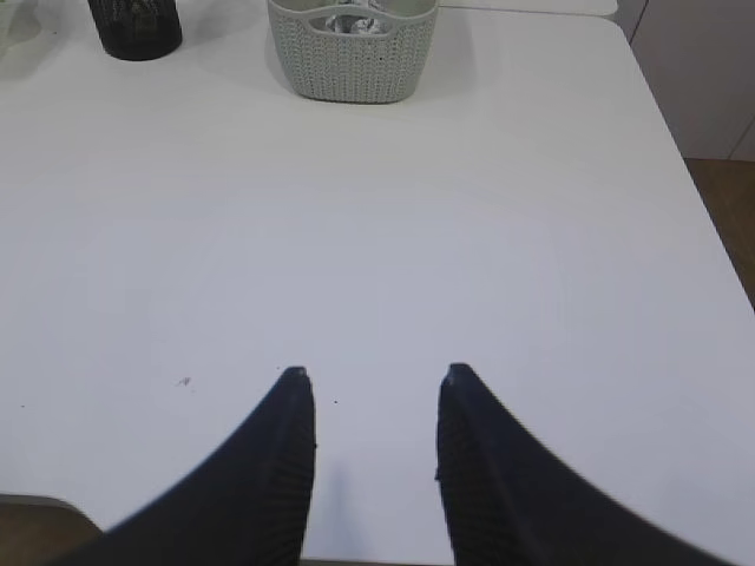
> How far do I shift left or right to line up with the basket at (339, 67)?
23 mm left
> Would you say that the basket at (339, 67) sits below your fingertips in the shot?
no
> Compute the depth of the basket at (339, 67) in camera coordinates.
approx. 513 mm
